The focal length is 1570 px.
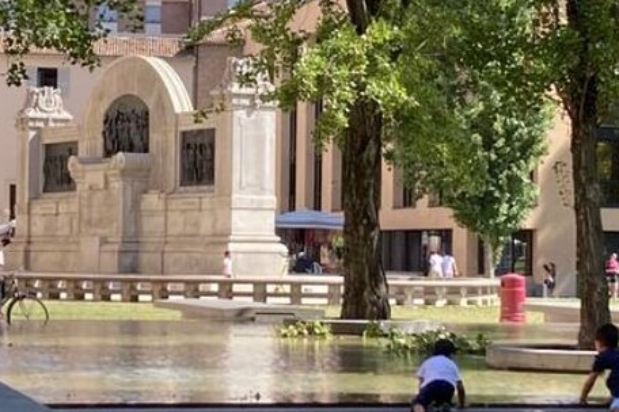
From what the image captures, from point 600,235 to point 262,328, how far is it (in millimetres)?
10179

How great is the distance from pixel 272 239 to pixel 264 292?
249 cm

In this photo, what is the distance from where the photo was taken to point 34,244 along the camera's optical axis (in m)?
46.3

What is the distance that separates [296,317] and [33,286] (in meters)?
14.1

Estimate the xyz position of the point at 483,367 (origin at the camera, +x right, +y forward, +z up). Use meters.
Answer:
(2.14, 19.31, -1.99)

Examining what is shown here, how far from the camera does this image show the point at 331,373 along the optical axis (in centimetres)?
1785

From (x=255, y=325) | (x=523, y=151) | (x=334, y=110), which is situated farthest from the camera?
(x=523, y=151)

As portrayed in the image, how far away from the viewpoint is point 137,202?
41938 mm

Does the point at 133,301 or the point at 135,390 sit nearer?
the point at 135,390

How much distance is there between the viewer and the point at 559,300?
49.2 metres

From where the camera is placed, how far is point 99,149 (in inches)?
1751

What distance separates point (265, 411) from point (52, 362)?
800 cm

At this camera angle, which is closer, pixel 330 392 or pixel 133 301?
pixel 330 392

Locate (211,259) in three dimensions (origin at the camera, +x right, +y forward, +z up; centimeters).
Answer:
(-247, 3937, -135)

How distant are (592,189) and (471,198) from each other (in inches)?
1379

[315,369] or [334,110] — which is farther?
[334,110]

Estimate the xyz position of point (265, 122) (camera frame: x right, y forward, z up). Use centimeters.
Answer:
(-110, 3924, 209)

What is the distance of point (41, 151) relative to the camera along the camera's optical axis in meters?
47.2

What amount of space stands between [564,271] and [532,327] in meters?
30.5

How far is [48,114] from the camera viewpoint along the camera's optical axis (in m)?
48.3

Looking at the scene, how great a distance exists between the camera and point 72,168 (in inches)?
1735

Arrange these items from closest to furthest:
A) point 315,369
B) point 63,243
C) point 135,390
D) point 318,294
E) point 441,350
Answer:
point 441,350 → point 135,390 → point 315,369 → point 318,294 → point 63,243

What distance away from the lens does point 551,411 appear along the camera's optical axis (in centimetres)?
1187
